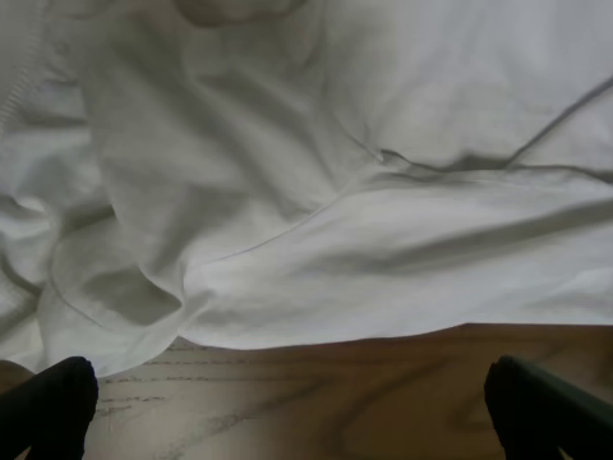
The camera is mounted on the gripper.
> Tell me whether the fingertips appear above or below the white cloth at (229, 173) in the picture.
below
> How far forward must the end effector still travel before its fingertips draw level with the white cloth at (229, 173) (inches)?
~4.7in
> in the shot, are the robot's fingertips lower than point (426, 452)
no
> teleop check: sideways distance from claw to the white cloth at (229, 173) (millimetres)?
left 30mm
